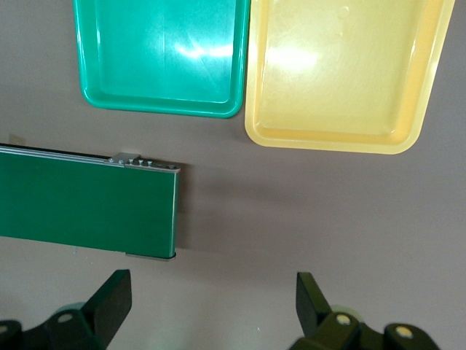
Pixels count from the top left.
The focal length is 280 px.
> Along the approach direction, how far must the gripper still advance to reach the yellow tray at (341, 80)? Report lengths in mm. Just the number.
286
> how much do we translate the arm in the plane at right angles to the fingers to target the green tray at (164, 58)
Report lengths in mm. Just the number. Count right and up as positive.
(-96, 209)
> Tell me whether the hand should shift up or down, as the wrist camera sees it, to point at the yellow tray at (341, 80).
up
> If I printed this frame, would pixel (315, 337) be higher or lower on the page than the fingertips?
lower
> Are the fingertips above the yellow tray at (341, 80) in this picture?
no
